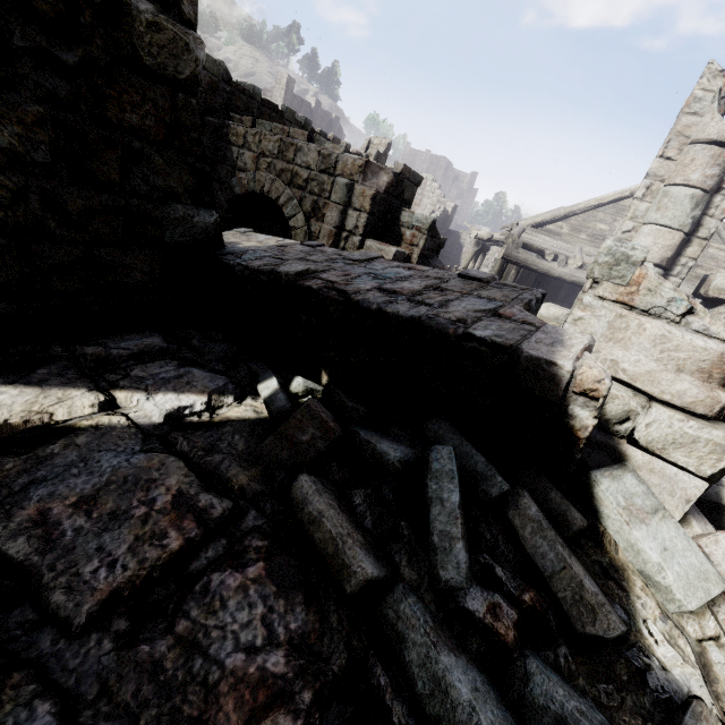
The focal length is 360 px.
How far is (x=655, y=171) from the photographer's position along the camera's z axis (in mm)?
6109

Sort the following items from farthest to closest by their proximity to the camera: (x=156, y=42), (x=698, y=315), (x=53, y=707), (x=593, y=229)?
(x=593, y=229) → (x=156, y=42) → (x=698, y=315) → (x=53, y=707)

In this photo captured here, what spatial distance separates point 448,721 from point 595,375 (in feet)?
5.16

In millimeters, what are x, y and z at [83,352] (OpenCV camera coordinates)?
(-2361, -81, 3064)

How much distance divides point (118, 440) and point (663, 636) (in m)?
3.18

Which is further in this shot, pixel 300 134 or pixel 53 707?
pixel 300 134

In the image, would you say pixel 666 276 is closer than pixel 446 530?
No

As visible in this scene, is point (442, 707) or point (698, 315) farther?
point (698, 315)

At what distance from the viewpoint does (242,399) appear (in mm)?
3156

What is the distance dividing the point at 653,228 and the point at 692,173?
87 cm

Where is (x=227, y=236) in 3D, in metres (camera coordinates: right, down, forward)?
(-1.97, -1.84, 5.29)

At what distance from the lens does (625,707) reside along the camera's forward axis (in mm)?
1533

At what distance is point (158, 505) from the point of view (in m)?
1.98

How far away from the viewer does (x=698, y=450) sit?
2178mm

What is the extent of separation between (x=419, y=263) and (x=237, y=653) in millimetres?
8186

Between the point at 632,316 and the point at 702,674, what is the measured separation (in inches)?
76.5

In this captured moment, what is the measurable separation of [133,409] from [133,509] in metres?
0.94

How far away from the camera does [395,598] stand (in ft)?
5.47

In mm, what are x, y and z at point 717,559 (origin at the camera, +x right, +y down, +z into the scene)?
(2009, 1112, 2051)

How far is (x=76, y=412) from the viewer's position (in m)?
2.42

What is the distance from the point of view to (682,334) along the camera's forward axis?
7.32 feet

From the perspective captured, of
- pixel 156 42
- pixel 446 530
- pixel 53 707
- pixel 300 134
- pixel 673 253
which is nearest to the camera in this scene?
pixel 53 707

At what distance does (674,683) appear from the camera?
1614 mm
